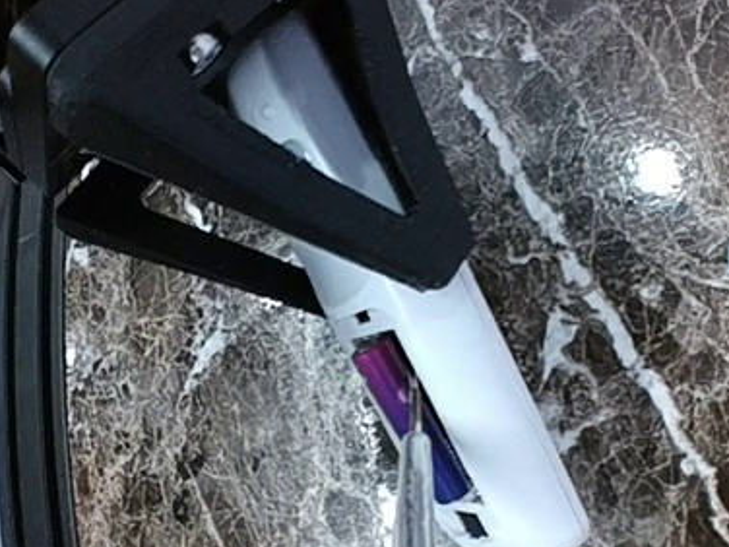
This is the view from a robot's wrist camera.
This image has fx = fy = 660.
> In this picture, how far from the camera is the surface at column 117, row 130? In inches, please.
3.7 in
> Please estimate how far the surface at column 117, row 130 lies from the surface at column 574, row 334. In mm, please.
133 mm
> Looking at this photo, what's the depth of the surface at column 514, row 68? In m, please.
0.209 m
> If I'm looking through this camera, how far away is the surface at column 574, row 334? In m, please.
0.178 m
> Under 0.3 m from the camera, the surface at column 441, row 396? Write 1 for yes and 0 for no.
1
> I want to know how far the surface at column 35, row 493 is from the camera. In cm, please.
26.0 cm
